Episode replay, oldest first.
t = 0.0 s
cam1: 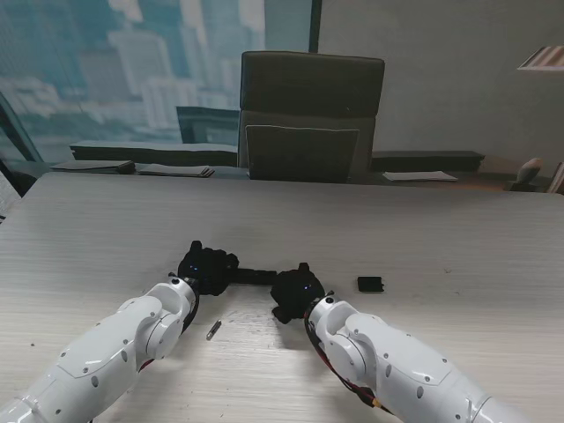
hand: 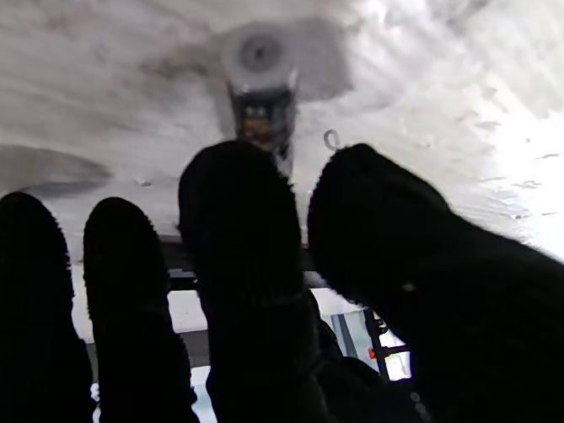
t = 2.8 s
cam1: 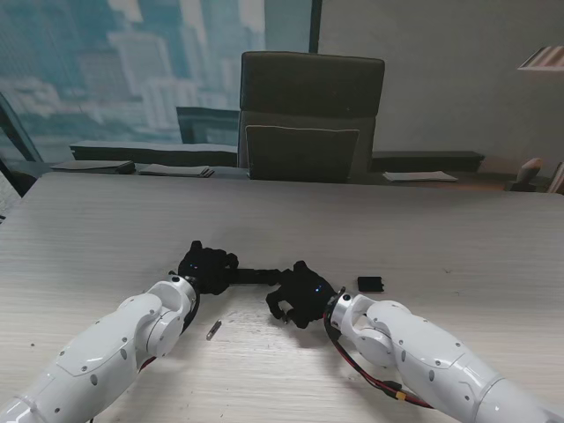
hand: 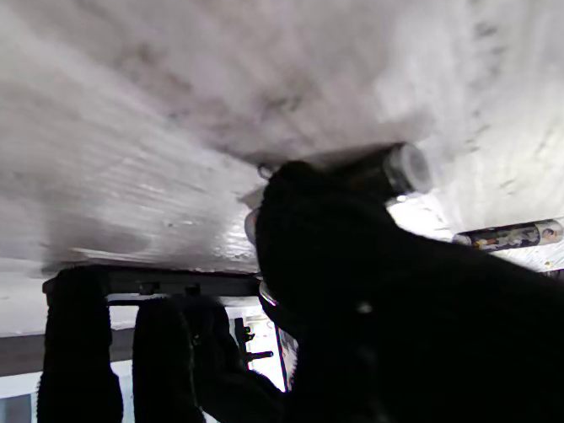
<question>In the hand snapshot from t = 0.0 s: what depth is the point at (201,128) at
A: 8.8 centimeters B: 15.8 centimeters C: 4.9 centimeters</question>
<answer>A</answer>
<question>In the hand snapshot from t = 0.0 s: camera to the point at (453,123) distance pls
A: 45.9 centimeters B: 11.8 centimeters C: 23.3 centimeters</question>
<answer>B</answer>
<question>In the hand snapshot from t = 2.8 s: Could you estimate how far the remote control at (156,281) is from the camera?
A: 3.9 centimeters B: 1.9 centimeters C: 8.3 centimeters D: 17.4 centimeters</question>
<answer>D</answer>
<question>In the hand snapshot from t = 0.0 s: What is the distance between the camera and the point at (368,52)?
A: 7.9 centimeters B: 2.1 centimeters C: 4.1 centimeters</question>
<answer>A</answer>
